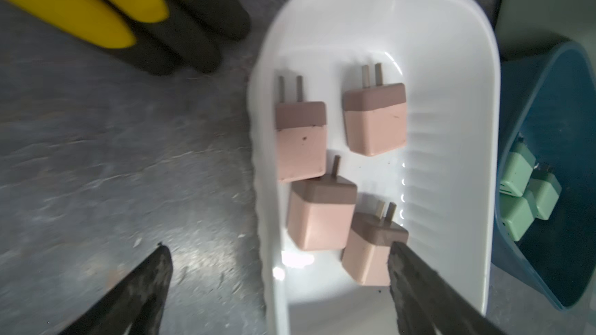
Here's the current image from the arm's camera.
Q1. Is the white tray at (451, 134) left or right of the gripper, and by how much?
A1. 13.8 cm to the right

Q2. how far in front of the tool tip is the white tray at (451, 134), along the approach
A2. 10.0 cm

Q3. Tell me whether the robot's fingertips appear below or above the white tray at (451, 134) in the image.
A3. below

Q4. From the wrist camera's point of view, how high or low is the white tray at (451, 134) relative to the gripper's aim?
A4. 0.7 cm up

